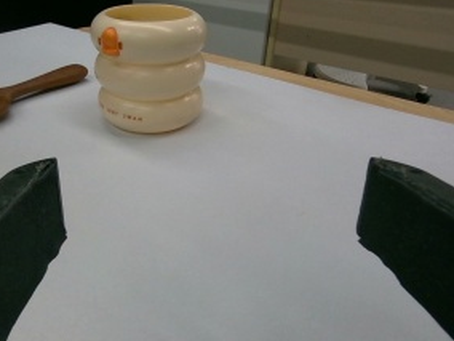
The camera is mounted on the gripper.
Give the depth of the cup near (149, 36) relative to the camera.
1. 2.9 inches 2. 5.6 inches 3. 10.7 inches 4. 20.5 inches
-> 3. 10.7 inches
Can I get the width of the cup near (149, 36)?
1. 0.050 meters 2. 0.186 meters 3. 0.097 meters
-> 3. 0.097 meters
